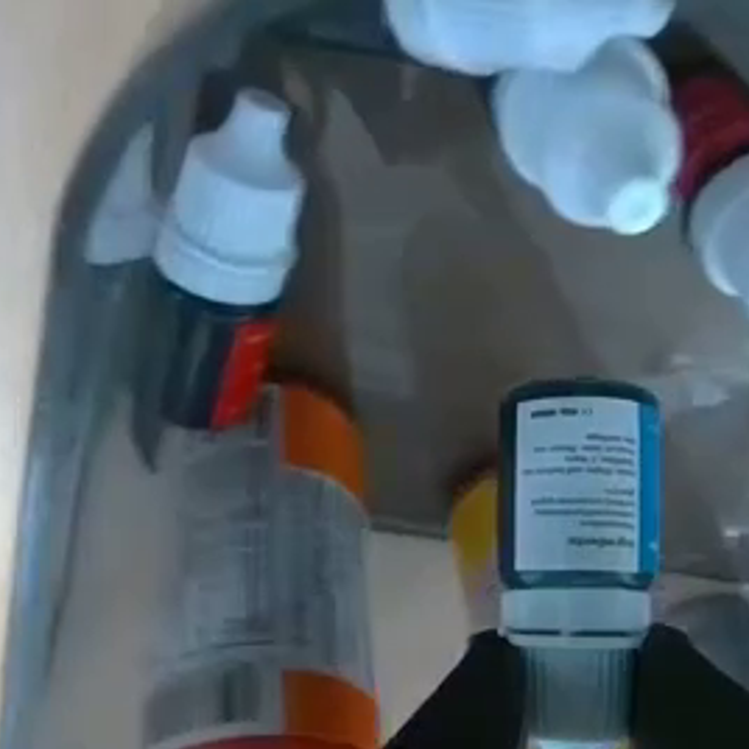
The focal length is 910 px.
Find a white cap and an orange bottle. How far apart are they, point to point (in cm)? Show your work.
White cap: pixel (227, 250), depth ≈ 11.7 cm
Orange bottle: pixel (258, 702), depth ≈ 11.8 cm
Gap in the image plane ≈ 5.9 cm
Depth gap = 11.8 - 11.7 = 0.1 cm
Straight-line distance = √(gap in the image plane² + depth gap²) = √(5.9² + 0.1²) = 5.9 cm
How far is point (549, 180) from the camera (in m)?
0.094
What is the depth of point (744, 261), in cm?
10.9
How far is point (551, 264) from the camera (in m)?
0.153
